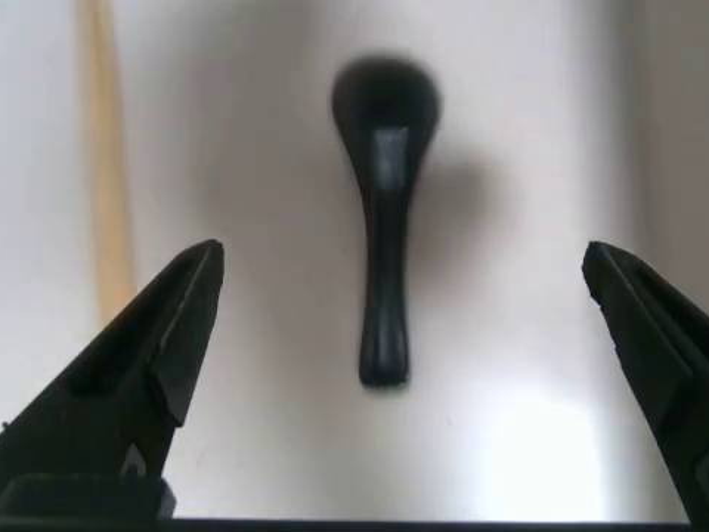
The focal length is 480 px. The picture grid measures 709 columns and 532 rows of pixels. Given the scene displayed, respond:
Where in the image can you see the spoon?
(384, 253)

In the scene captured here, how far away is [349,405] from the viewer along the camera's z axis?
0.230 meters

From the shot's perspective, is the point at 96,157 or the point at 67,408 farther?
the point at 96,157

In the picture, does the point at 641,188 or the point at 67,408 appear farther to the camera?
the point at 641,188

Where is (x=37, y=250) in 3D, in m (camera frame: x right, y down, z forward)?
(-0.145, -0.007, 0.223)

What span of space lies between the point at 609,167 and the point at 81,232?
244mm

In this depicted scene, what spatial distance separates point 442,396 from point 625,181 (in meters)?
0.130

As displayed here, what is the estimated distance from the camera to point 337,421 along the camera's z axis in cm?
23.0

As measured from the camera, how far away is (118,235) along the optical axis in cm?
22.3

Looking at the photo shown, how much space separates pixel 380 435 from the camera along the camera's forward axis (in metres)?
0.229

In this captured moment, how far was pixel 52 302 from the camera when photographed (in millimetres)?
224

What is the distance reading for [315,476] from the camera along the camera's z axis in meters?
0.230

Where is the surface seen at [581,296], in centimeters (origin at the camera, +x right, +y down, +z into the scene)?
(10.6, 1.4, 22.0)

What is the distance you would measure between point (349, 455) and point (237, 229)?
0.119 m

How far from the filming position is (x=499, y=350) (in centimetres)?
22.6

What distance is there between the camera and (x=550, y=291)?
220mm

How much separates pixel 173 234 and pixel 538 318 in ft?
0.573
